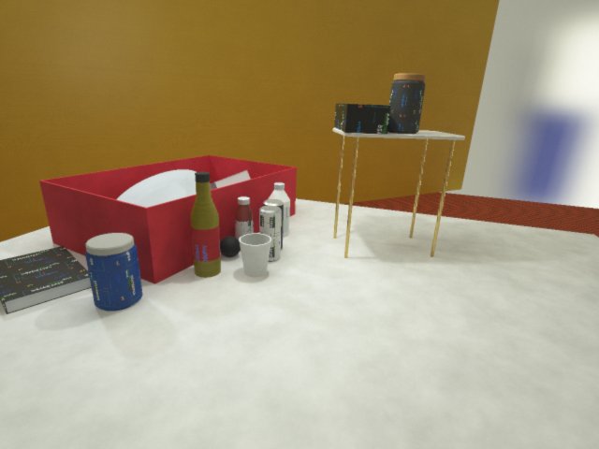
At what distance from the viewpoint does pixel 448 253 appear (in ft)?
3.12

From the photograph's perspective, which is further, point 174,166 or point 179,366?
point 174,166

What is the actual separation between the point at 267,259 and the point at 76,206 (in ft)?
1.54

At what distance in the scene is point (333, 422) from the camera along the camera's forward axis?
0.43 meters

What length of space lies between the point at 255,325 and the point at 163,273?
0.880 feet

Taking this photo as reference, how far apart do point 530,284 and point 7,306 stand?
1076 millimetres

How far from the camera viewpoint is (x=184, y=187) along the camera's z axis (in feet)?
3.30

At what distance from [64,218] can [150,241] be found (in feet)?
1.04

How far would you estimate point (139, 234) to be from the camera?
0.71 meters

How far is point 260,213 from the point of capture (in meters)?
0.83

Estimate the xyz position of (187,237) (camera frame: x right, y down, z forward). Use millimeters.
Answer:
(-258, 29, 794)

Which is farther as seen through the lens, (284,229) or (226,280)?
(284,229)

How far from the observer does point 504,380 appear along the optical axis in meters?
0.51

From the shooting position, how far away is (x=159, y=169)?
1.16 m

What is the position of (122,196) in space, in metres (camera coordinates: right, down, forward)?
(-0.520, -0.081, 1.007)

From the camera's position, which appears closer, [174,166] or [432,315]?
[432,315]

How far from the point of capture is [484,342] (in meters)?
0.59
